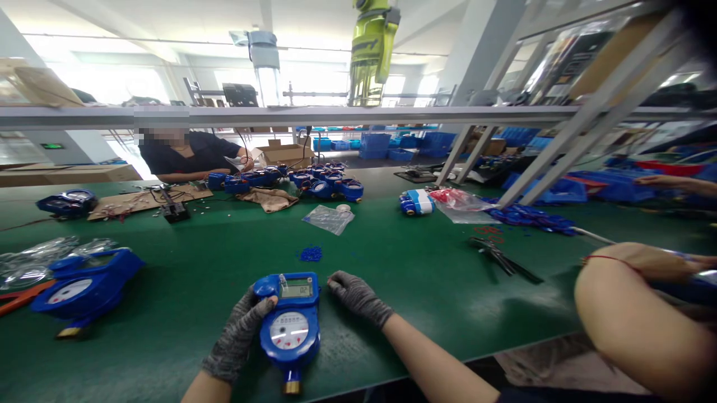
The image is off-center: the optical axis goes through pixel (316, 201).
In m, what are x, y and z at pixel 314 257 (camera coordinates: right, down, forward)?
(-0.007, 0.216, 0.504)

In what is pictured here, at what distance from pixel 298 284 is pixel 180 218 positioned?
25.90 inches

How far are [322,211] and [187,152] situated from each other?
3.313 ft

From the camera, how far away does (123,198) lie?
913 mm

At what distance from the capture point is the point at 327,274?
0.451 metres

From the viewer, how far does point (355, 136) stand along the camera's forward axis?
5.209 metres

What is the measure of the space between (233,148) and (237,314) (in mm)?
1250

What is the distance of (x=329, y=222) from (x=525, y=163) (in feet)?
3.879

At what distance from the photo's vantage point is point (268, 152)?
2.812 m

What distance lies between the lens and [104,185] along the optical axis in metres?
1.295

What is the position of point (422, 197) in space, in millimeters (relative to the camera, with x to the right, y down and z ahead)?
(428, -15, 701)

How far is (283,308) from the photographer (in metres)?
0.283

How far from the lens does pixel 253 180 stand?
0.906 meters

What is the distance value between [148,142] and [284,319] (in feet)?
4.294

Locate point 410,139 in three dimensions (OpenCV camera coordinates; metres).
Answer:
(3.054, -2.621, 5.643)

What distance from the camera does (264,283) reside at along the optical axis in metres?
0.305

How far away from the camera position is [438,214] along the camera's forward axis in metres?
0.743
